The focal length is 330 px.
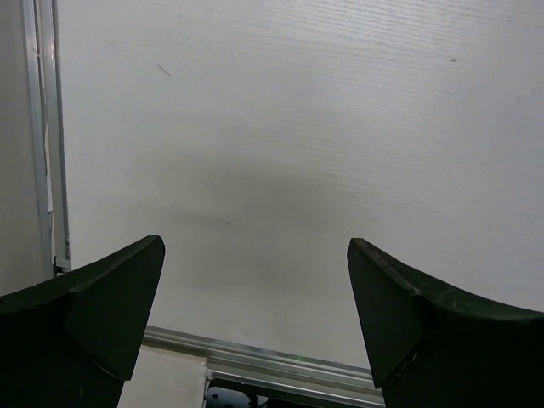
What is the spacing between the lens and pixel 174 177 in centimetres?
29.3

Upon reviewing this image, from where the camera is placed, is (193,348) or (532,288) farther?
(193,348)

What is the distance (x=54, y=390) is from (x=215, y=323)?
0.274 meters

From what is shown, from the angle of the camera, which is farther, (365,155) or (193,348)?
(193,348)

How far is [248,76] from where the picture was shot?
25.9 cm

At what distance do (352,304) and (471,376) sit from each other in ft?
0.881

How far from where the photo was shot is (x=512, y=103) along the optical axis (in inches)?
9.65

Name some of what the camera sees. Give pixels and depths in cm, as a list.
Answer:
- aluminium rail (280,361): 35.2 cm

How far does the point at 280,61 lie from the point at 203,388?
340 mm

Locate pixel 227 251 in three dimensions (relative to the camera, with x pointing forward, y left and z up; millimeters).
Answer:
(312, 36, -41)

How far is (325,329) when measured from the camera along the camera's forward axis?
331 millimetres

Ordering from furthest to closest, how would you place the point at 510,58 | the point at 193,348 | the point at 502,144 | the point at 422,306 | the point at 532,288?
the point at 193,348 → the point at 532,288 → the point at 502,144 → the point at 510,58 → the point at 422,306

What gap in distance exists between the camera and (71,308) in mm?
83

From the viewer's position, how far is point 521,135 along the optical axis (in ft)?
0.826

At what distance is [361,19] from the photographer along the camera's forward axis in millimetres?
237

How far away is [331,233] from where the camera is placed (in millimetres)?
295

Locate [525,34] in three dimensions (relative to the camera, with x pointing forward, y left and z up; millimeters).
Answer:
(230, -181, 120)

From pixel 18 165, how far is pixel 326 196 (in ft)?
0.977
